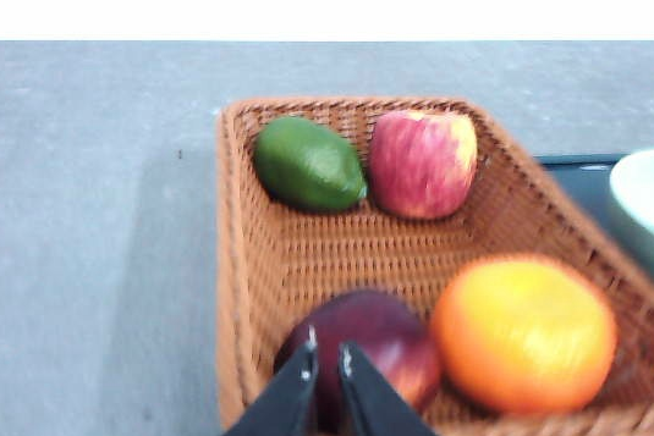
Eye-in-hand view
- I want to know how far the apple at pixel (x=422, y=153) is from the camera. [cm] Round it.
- ~34cm
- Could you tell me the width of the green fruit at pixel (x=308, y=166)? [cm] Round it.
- ~5cm
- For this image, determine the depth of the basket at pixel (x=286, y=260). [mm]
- ~340mm
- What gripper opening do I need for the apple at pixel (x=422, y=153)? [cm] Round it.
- ~7cm
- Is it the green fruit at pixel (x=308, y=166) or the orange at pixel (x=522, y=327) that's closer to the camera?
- the orange
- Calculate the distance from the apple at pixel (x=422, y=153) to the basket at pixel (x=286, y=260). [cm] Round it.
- ~11cm
